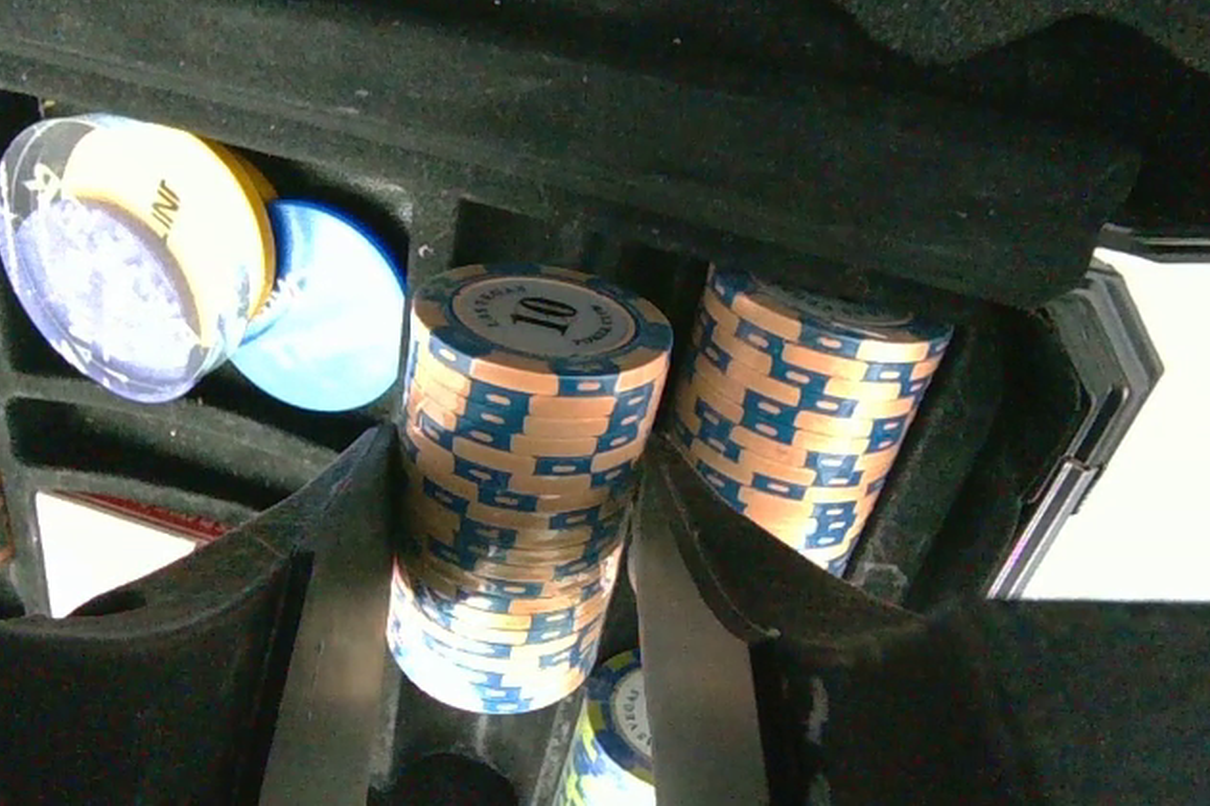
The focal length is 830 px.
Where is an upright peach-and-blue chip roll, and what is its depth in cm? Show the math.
Position in the image: (530, 461)
Edges: (408, 478), (631, 504)
Size in the image = sqrt((631 - 408)^2 + (504 - 478)^2) = 225 px
Real size ≈ 3.5 cm
Distance from the camera = focal length * real size / size in the image = 830 * 3.5 / 225 = 12.9 cm
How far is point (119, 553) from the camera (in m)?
0.210
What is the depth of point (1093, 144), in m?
0.092
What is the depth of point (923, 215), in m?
0.099
